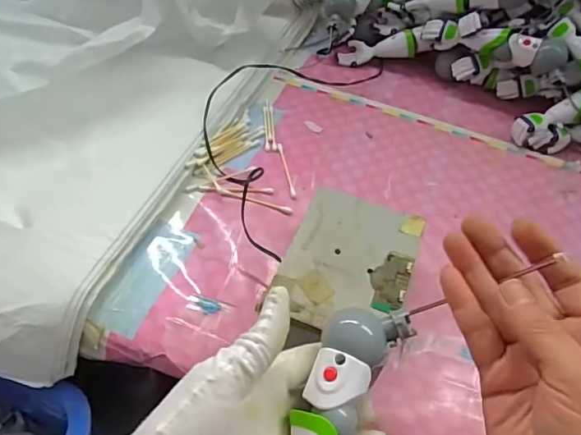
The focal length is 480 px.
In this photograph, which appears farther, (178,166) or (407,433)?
(178,166)

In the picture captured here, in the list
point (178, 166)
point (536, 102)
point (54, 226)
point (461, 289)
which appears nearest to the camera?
point (461, 289)

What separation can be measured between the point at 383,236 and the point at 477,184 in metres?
0.169

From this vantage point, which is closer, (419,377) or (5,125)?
(419,377)

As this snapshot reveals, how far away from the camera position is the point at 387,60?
1.973 ft

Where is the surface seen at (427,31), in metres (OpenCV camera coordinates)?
(0.160, -0.218, 0.567)

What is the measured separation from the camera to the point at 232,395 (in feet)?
0.725

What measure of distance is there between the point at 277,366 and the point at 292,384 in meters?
0.018

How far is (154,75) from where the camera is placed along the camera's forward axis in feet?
1.745

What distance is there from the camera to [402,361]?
0.371 m

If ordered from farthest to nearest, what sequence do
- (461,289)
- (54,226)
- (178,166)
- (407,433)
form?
1. (178,166)
2. (54,226)
3. (407,433)
4. (461,289)

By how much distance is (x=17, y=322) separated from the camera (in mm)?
369

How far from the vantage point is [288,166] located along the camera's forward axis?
48.5 centimetres

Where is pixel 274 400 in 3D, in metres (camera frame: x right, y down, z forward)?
(-0.008, 0.097, 0.256)

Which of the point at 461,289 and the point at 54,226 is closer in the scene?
the point at 461,289

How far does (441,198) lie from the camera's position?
470mm

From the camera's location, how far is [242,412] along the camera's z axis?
0.759 feet

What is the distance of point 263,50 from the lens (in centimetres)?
58.1

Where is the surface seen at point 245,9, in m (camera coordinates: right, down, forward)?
(-0.051, -0.236, 0.545)

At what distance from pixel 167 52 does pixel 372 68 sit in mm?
247

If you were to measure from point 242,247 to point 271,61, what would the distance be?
27.0 cm

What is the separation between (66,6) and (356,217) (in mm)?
439
